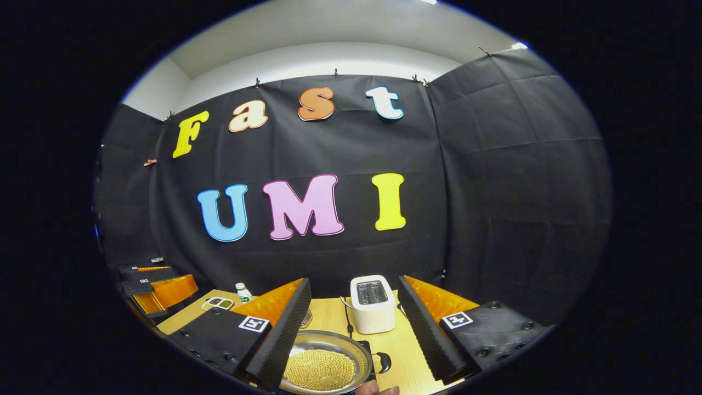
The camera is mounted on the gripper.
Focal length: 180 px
Between the small bottle at column 241, row 293 and the white toaster at column 372, row 304, the lens is nearest to the white toaster.
The point at column 397, row 87 sits 98.8 centimeters from the camera.
The point at column 258, row 258 sits 79.7 centimeters from the camera.
Seen from the camera, the point at column 382, row 254 lies at a depth of 88.7 centimeters.
As the crow flies, the point at column 382, row 254 to the white toaster at column 372, row 304 is 48.5 centimeters.
The photo places the point at column 458, row 185 at a depth of 89.5 centimeters.
